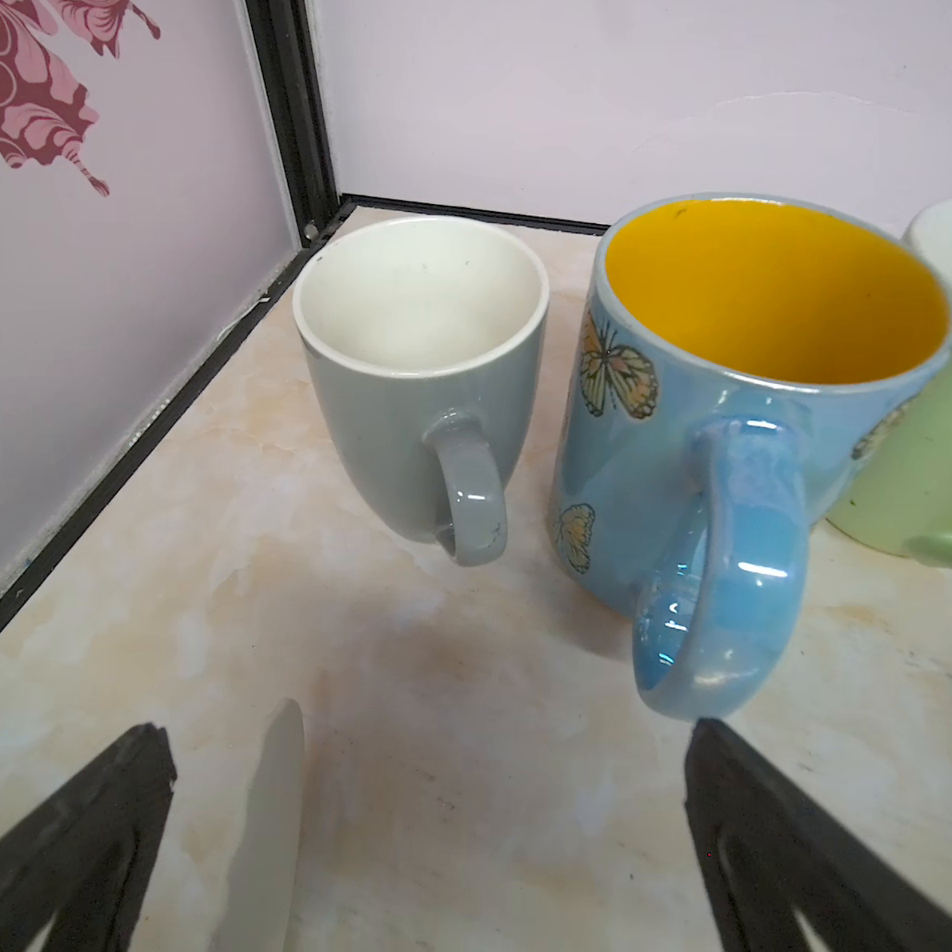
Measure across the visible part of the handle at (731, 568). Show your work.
True size: about 7.0 cm
Edge pixels: (677, 718), (783, 426)
Apparent size = sqrt((783 - 677)^2 + (718 - 426)^2) = 311 px
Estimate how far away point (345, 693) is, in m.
0.19
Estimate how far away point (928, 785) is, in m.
0.16
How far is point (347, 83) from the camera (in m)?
0.42
